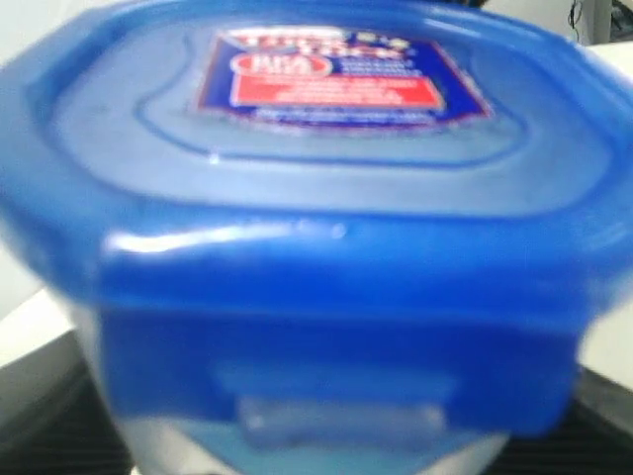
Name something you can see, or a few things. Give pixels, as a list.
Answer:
- blue lid (316, 197)

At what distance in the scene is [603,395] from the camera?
73 millimetres

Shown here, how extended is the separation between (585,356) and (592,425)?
235 millimetres

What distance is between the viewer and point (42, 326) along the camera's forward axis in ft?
1.318

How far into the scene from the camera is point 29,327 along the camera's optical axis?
15.91 inches

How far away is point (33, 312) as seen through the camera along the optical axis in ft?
1.388

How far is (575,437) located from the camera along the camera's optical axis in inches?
2.58

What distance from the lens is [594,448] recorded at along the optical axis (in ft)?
0.198

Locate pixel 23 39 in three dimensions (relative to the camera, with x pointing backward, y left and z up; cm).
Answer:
(-44.6, 26.4, 16.0)

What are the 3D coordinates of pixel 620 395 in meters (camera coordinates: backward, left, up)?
(-0.071, -0.044, -0.026)

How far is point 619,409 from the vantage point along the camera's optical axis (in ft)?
0.222

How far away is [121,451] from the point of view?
9.1 centimetres
